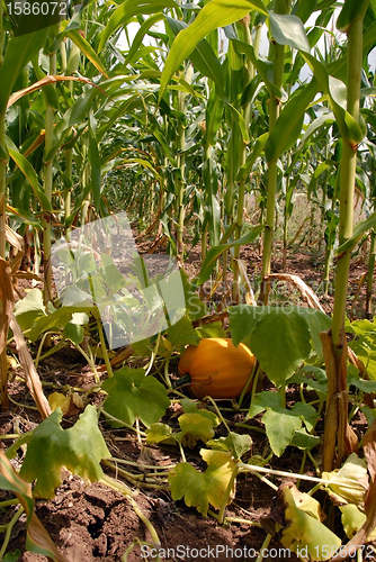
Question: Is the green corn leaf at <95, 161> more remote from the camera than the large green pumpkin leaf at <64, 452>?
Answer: Yep

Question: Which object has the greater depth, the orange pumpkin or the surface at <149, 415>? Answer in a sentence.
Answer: My answer is the orange pumpkin.

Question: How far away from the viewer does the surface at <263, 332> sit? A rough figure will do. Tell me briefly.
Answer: Roughly 1.3 m.

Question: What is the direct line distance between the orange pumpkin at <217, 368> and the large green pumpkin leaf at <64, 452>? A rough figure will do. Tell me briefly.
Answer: Looks like 0.7 m.

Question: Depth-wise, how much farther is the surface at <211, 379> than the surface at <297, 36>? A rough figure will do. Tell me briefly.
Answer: 0.5 m.

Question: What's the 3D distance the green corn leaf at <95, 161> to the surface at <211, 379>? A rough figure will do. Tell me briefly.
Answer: About 0.9 m, straight-line.

